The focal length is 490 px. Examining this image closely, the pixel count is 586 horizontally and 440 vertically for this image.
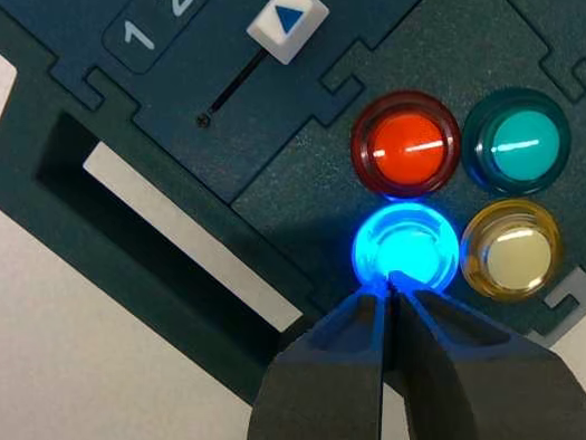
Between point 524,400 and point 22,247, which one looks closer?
point 524,400

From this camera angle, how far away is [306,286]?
156 mm

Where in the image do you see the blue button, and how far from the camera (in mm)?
[405, 244], 141 mm

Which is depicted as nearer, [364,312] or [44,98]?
[364,312]

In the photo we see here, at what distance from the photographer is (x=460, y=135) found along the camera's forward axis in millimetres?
139

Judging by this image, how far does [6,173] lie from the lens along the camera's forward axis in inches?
6.06

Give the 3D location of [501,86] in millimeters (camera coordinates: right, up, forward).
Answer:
(62, 40, 136)

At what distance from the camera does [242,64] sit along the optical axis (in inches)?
5.56

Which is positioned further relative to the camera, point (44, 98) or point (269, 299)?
point (269, 299)

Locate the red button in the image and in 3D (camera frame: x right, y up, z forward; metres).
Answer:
(405, 144), at (0.032, 0.021, 0.134)

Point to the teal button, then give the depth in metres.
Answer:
[516,142], 0.132 metres

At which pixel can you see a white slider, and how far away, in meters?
(288,17), 0.124 meters

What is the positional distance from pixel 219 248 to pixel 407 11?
0.15 metres

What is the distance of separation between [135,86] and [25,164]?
4.1 centimetres

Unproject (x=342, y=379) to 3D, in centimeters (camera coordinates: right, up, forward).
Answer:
(0.8, -2.5, 7.7)

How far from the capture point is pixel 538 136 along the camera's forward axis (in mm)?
131

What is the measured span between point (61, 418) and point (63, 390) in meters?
0.02

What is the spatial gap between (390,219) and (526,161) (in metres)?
0.04

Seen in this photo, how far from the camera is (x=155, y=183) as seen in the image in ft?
0.50

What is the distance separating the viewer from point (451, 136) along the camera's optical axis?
13.6cm

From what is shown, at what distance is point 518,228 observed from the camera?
0.453 ft

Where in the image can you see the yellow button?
(511, 250)
